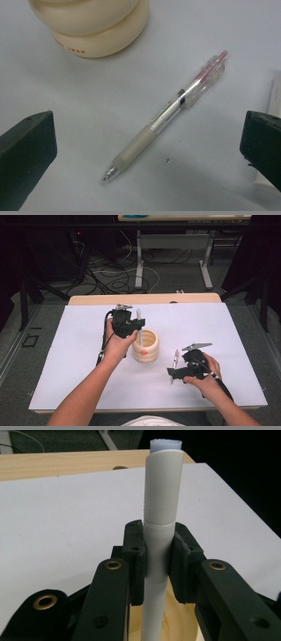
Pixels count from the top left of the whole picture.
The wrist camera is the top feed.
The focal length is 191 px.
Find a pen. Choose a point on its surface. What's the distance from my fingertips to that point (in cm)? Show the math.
Where the fingertips would meet: pixel (144, 120), depth ≈ 11.2 cm
Pen: pixel (167, 115), depth ≈ 15.4 cm
Ahead = object depth - fingertip depth = 15.4 - 11.2 = 4.2 cm
Right of the fingertips ≈ 2.3 cm
Down from the fingertips ≈ 0.0 cm
Straight-line distance = √(ahead² + right² + down²) = √(4.2² + 2.3² + 0.0²) = 4.8 cm
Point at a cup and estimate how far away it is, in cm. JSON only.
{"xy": [94, 26], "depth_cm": 14.7}
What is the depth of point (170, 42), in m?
0.184
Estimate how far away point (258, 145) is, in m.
0.081
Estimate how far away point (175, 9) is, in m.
0.198
